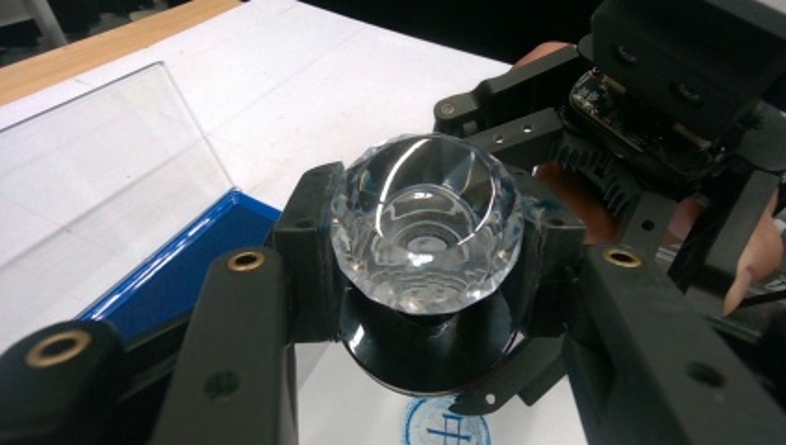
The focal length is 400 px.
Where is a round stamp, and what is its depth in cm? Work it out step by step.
Position in the image: (434, 425)
Edge pixels: (405, 420), (484, 420)
Apparent size = 484 - 405 = 79 px
Actual size ≈ 3.9 cm
Distance = focal length × actual size / apparent size = 400 × 3.9 / 79 = 19.7 cm
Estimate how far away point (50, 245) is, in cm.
23.3
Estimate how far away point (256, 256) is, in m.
0.078
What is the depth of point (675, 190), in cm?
12.3
